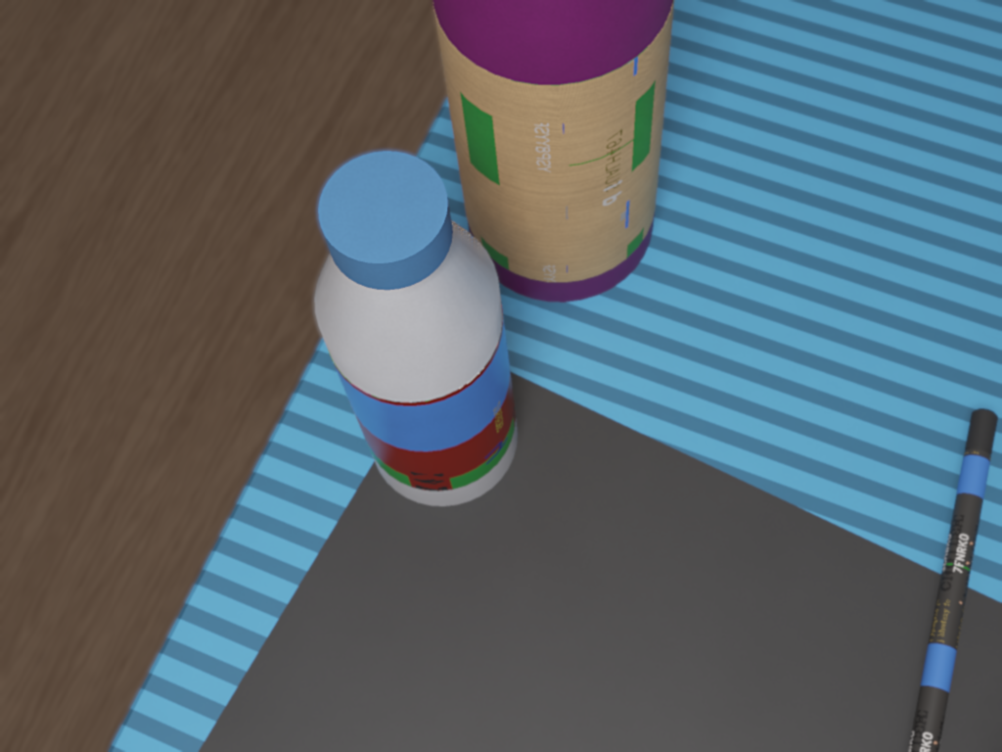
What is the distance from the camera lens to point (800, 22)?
498 millimetres

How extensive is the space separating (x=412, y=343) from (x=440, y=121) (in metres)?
0.183

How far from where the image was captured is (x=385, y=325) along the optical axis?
32.3cm

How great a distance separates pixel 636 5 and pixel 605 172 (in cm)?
6.8

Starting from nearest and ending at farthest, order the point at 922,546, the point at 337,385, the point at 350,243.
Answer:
1. the point at 350,243
2. the point at 922,546
3. the point at 337,385

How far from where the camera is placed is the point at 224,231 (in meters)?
1.547

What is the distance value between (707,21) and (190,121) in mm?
1215

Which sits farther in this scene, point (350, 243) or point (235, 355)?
point (235, 355)

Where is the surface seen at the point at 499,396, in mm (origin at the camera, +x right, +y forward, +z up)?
(0, 380, -6)

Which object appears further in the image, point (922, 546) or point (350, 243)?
point (922, 546)

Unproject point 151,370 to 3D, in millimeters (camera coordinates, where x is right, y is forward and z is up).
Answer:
(-390, 1480, 6)

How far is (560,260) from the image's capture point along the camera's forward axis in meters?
0.429

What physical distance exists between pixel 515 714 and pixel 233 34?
4.626 ft

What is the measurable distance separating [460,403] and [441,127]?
16.3cm

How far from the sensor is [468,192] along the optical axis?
425 millimetres

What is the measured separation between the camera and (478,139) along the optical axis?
382mm

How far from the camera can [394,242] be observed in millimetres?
301

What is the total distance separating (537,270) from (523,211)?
37 mm

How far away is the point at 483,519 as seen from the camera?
426mm

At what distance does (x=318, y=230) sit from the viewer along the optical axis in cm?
154.1

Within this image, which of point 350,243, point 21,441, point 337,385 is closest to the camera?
point 350,243

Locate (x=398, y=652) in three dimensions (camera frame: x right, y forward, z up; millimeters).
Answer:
(-32, 410, -85)
